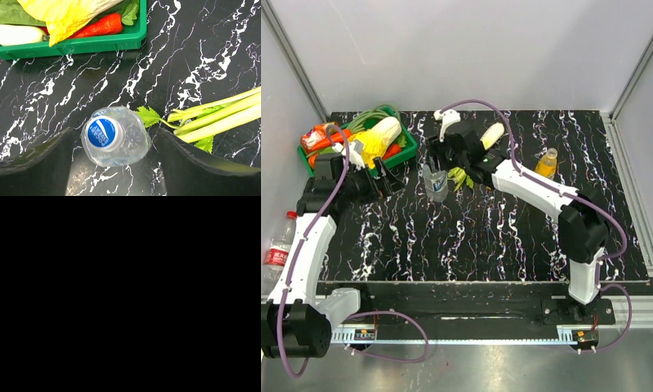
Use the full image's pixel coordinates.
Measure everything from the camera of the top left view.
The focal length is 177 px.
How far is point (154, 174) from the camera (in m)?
0.32
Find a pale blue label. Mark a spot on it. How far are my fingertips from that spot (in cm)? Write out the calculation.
Where the fingertips would meet: pixel (116, 133), depth: about 14.9 cm
Pale blue label: pixel (101, 132), depth: about 14.9 cm
Forward = object depth - fingertip depth = 14.9 - 14.9 = 0.0 cm
Right of the fingertips: about -1.2 cm
Down from the fingertips: about -0.1 cm
Total distance = sqrt(forward^2 + right^2 + down^2) = sqrt(0.0^2 + (-1.2)^2 + (-0.1)^2) = 1.2 cm
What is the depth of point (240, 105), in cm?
28.8
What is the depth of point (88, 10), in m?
0.31
